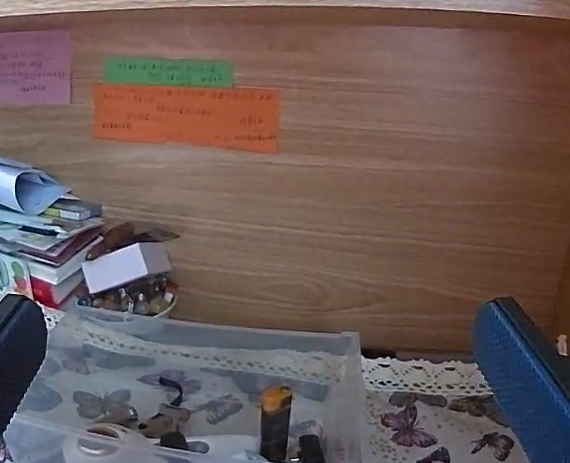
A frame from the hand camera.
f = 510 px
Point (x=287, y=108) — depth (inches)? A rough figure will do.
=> 19 inches
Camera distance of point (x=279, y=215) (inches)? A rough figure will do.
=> 21 inches
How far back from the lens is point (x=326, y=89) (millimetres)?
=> 475 millimetres
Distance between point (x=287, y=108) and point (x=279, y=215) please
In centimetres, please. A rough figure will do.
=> 11 centimetres
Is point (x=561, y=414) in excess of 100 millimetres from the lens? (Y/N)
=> N
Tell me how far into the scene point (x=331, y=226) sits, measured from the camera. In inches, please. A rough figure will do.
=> 21 inches
